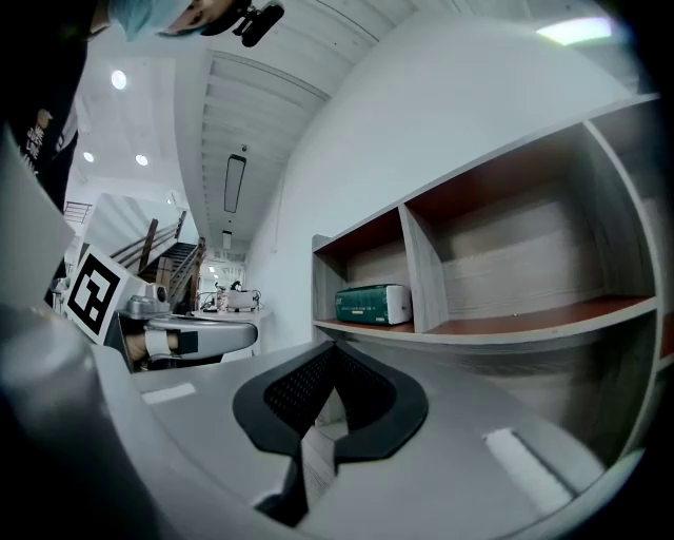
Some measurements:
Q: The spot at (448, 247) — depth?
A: ~29.2 cm
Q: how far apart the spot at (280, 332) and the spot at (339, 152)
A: ~115.1 cm
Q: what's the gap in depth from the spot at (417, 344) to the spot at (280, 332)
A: ~69.3 cm
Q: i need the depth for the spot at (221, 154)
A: ~147.6 cm
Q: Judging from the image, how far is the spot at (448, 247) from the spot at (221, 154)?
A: ~245.4 cm
